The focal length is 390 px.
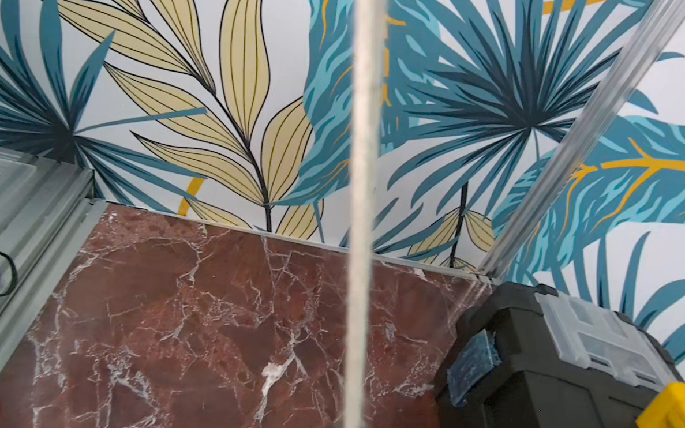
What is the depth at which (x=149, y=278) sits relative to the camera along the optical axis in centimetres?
48.6

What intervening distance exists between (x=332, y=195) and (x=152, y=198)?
0.967 feet

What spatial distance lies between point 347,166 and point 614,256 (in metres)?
0.417

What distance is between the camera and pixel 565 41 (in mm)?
567

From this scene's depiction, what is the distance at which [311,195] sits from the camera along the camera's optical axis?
66.4 centimetres

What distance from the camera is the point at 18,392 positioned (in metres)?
0.347

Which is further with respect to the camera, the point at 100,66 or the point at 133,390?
the point at 100,66

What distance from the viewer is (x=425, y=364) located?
1.707 ft

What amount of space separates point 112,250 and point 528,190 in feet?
2.212

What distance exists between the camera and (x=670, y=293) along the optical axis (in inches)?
19.10

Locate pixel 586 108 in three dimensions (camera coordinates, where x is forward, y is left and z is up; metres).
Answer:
(0.625, -0.389, 0.156)

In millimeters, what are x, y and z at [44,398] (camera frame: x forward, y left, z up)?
(350, 272, -157)

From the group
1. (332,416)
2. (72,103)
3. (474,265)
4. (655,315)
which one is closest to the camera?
(332,416)

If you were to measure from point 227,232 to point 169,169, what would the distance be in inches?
5.29

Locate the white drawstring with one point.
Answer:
(363, 155)

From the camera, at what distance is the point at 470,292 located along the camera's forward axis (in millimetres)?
678

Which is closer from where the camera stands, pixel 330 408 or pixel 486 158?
pixel 330 408

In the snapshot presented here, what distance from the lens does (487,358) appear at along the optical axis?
374 mm
